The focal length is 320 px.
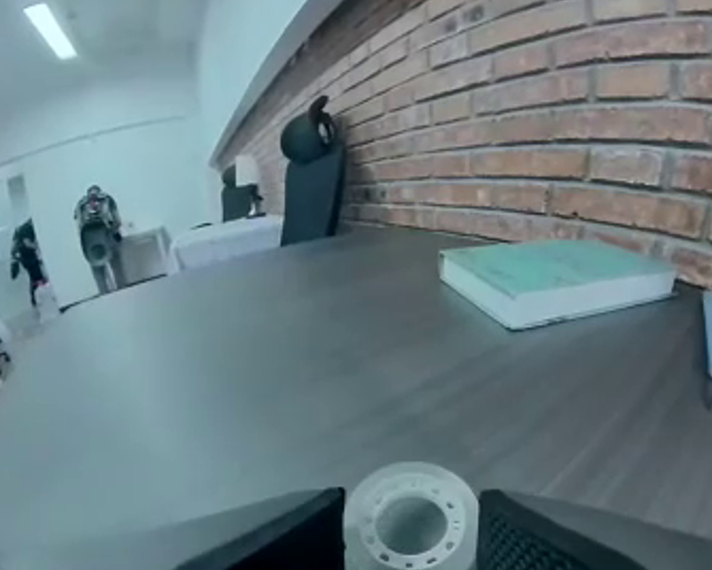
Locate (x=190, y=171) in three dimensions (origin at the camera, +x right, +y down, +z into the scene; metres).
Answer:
(-2.130, -1.468, 3.993)

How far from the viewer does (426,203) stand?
29.38 inches

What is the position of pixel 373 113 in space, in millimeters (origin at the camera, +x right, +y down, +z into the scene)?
(34, -476, 862)

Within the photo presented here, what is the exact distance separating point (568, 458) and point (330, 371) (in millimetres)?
166

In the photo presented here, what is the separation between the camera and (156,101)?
11.896ft

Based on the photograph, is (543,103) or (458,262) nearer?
(458,262)

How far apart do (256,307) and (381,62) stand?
738mm

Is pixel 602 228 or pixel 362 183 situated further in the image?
pixel 362 183

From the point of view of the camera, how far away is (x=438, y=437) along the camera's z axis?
0.152 meters

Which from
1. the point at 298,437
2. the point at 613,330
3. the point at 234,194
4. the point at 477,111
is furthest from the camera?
the point at 234,194

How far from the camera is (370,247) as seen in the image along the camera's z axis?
2.103 ft

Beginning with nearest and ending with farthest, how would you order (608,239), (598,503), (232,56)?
(598,503) → (608,239) → (232,56)

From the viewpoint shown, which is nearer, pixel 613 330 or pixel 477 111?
pixel 613 330

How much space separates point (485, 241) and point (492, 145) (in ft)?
0.596

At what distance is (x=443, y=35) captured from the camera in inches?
22.69

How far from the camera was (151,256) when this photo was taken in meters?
3.948

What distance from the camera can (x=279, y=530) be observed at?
0.071 meters

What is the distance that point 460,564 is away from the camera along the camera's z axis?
0.081m

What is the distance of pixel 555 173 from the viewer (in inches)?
17.37

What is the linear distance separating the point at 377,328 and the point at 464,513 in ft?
0.664

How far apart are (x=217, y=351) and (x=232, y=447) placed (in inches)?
5.42

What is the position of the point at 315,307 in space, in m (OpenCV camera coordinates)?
(-0.045, 0.024, 0.361)

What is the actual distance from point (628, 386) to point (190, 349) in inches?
14.50
